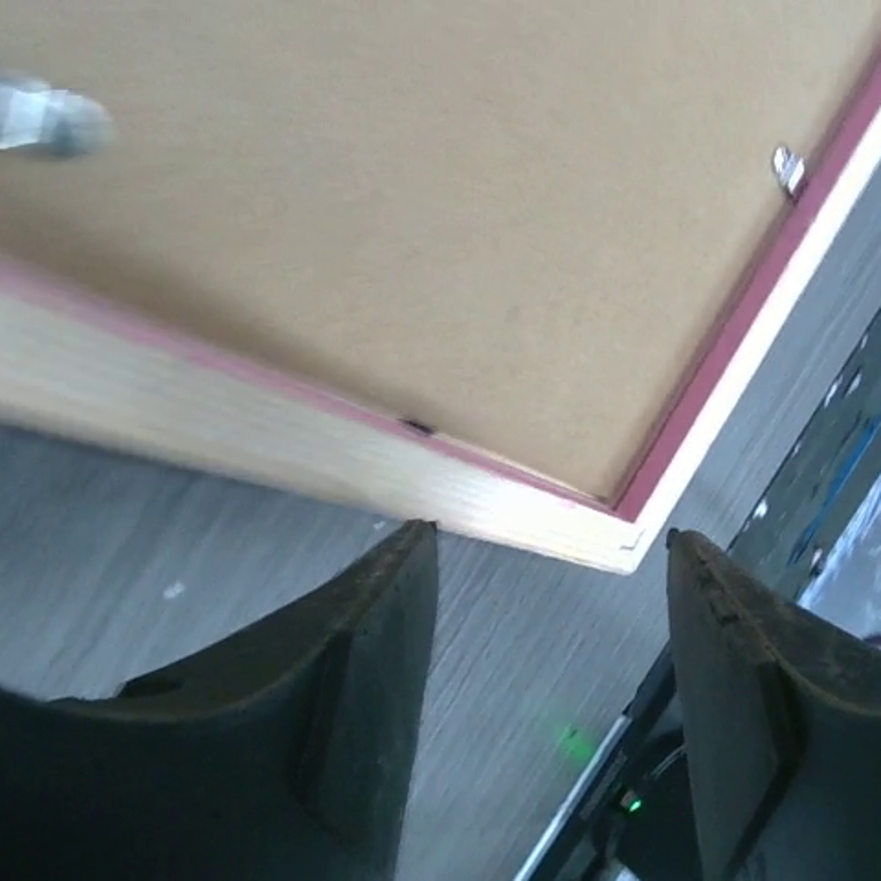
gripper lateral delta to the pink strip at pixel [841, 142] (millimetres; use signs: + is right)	85
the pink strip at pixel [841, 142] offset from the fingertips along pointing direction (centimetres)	13.6
